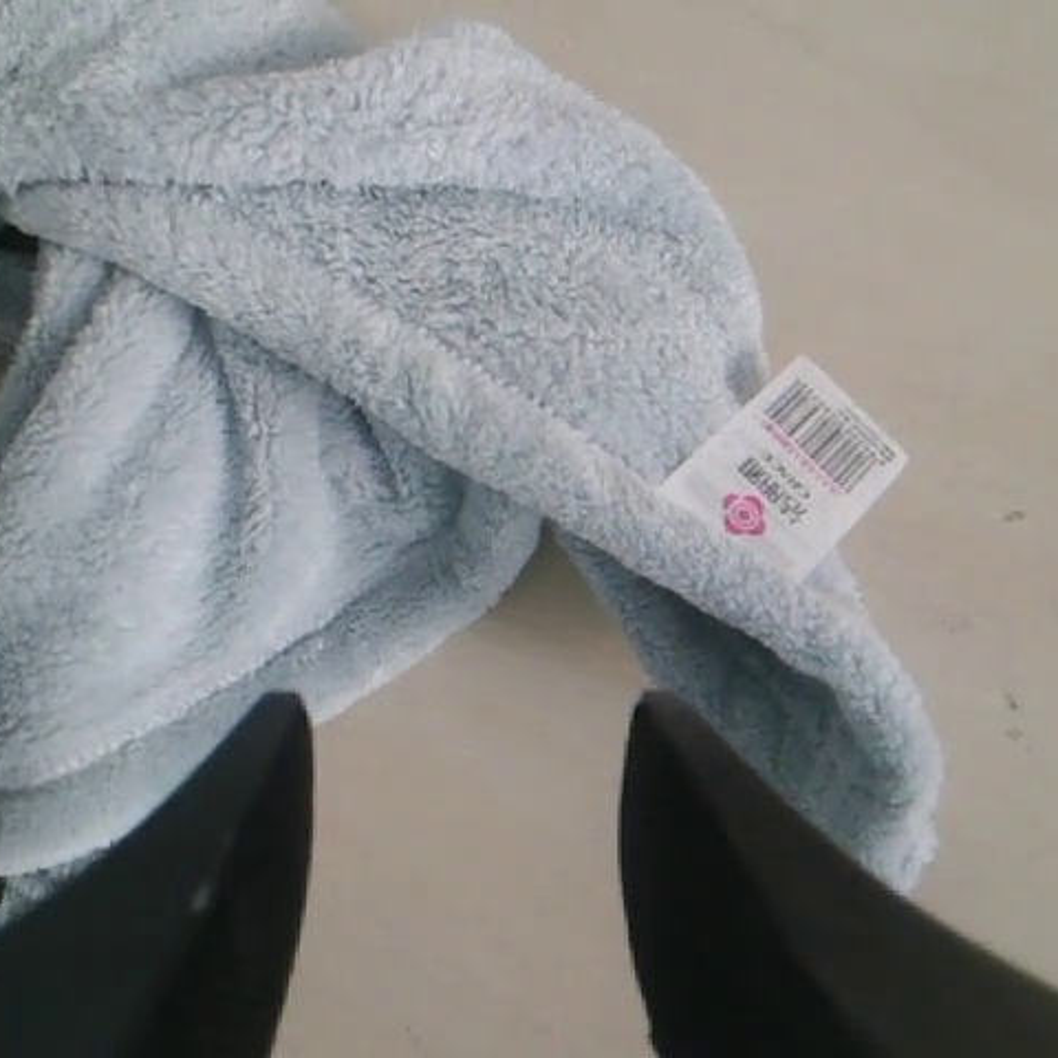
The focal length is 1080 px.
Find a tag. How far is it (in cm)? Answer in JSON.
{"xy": [801, 463], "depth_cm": 20.2}
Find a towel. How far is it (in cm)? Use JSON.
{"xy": [351, 314], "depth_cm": 19.6}
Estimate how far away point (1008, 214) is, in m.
0.230
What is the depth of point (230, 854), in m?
0.083
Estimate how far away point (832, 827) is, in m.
0.179
